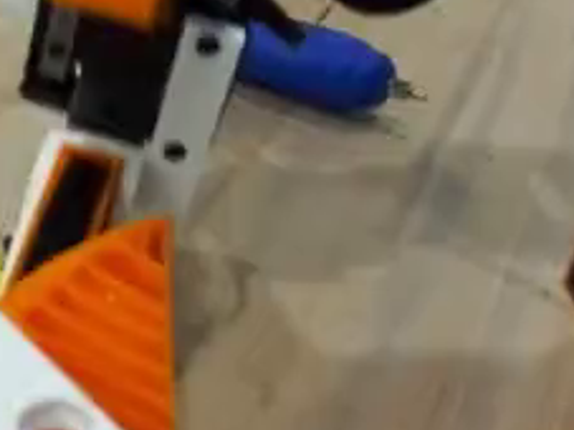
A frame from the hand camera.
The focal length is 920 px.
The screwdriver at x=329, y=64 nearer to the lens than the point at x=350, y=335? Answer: no
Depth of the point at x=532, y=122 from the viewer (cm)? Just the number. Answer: 62
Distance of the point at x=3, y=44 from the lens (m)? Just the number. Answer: 0.58
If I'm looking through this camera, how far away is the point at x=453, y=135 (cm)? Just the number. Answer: 59
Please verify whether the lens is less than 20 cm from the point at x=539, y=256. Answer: no
